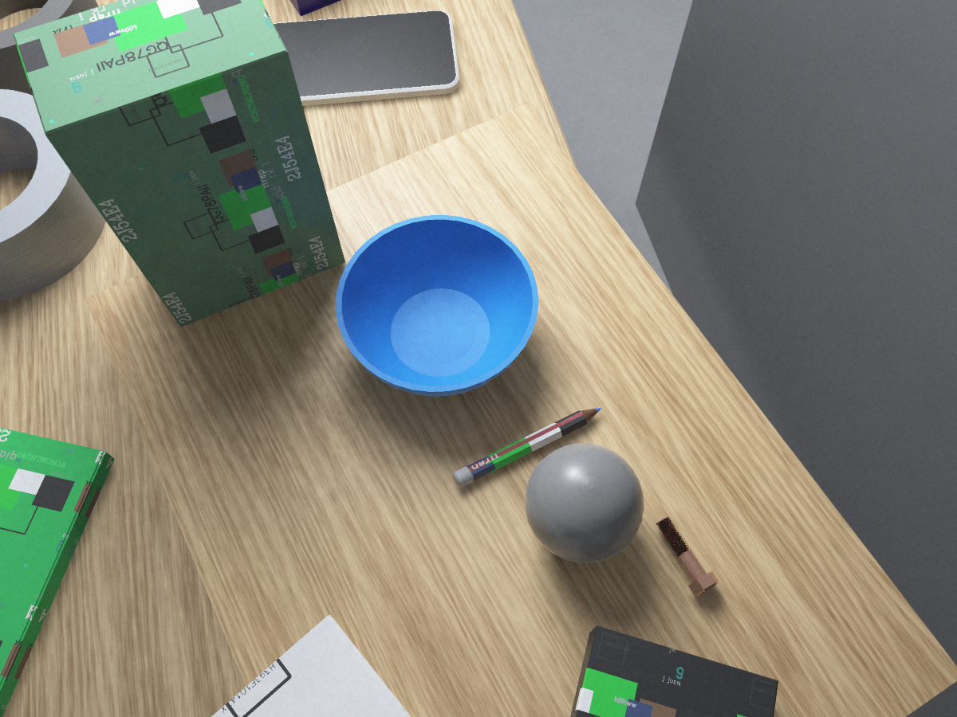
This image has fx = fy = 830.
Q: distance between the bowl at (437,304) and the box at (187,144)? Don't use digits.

Sixteen centimetres.

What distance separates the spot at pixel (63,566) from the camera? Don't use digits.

Forty-one centimetres.

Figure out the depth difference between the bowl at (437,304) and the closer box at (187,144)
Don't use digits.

Eleven centimetres.

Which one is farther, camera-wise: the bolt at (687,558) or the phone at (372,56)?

The phone.

